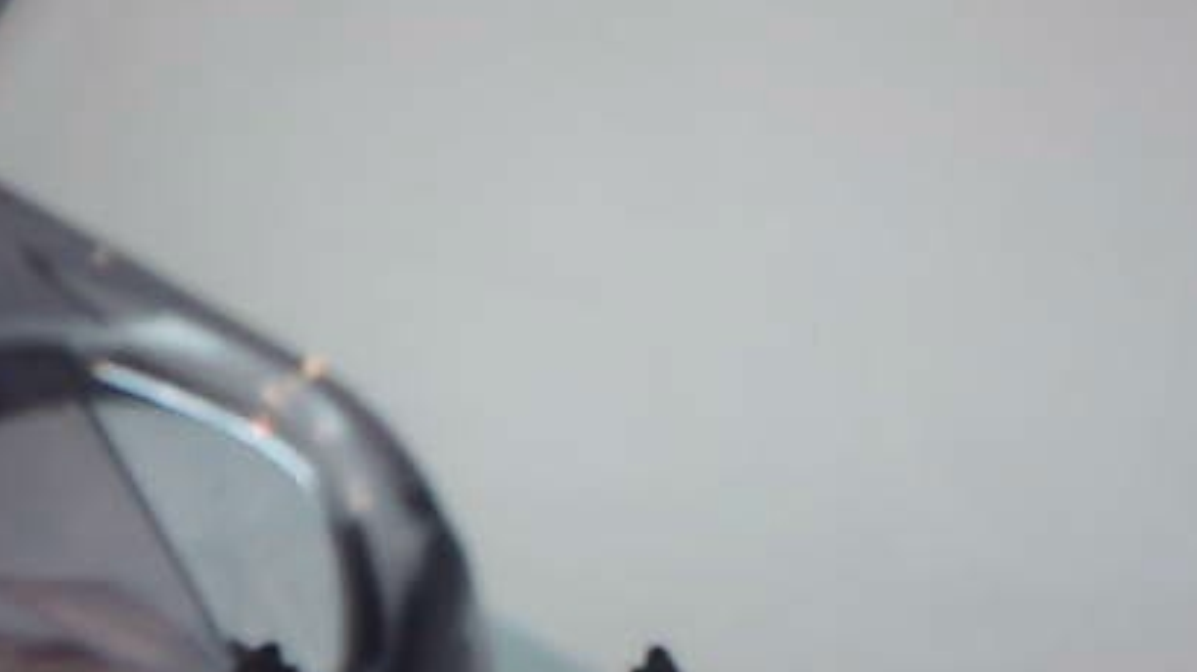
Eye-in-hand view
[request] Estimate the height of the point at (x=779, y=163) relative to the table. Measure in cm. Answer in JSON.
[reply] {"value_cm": 0.0}
